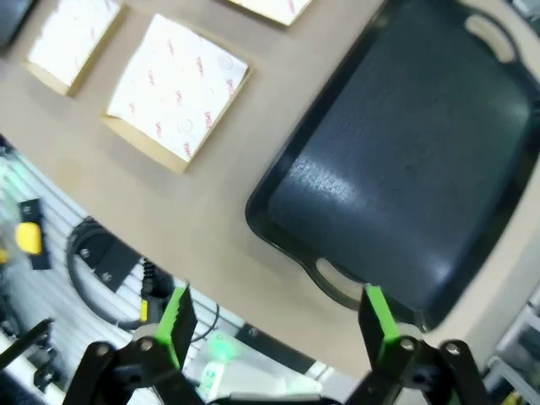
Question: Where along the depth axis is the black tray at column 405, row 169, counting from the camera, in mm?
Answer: 324 millimetres

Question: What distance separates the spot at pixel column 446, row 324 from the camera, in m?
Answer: 0.358 metres

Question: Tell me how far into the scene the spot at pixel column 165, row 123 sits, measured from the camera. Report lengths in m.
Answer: 0.327 metres

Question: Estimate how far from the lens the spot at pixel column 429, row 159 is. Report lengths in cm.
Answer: 32.2 centimetres

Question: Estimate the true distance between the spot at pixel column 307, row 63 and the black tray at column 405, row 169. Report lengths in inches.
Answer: 6.4 inches

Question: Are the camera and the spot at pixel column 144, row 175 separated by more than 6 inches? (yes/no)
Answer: yes

